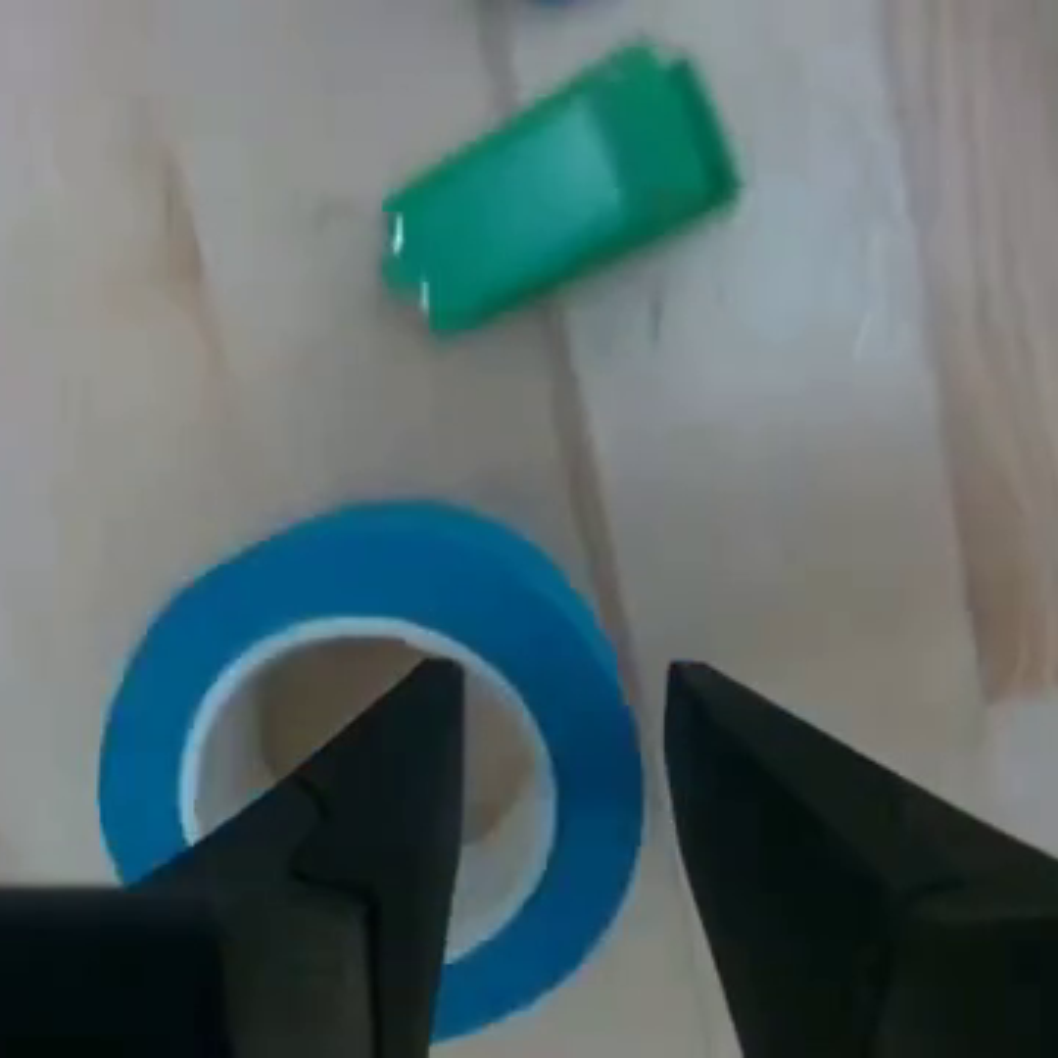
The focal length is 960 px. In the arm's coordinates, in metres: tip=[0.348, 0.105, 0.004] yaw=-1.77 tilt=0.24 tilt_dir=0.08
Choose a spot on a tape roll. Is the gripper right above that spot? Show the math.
Tape roll: pixel (407, 571)
Where the gripper would land: (569, 693)
Gap right in the image ≈ -0.018 m
Gap up in the image ≈ 0.015 m
Image right, in the arm's axes = (cos(yaw), sin(yaw)) = (cos(-1.77), sin(-1.77)) = (-0.198, -0.980)
Image up, in the arm's axes = (-sin(yaw), cos(yaw)) = (0.980, -0.198)
Move = gap right × image right + gap up × image up = -0.018 × (-0.198, -0.980) + 0.015 × (0.980, -0.198) = (0.018, 0.015) m
New position = tip + move = (0.348, 0.105) + (0.018, 0.015) = (0.366, 0.120) m
Length of the move = √(0.018² + 0.015²) = 0.023 m
Lined up (within 0.02 m)? 0.023 ≥ 0.02, so no
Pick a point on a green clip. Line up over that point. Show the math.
Green clip: pixel (603, 166)
Where the gripper would land: (569, 693)
Gap right in the image ≈ 0.003 m
Gap up in the image ≈ 0.057 m
Image right, in the arm's axes = (cos(yaw), sin(yaw)) = (cos(-1.77), sin(-1.77)) = (-0.198, -0.980)
Image up, in the arm's axes = (-sin(yaw), cos(yaw)) = (0.980, -0.198)
Move = gap right × image right + gap up × image up = 0.003 × (-0.198, -0.980) + 0.057 × (0.980, -0.198) = (0.055, -0.014) m
New position = tip + move = (0.348, 0.105) + (0.055, -0.014) = (0.403, 0.091) m
Length of the move = √(0.055² + (-0.014)²) = 0.057 m
Lined up to begin with (within 0.02 m)? 0.057 ≥ 0.02, so no
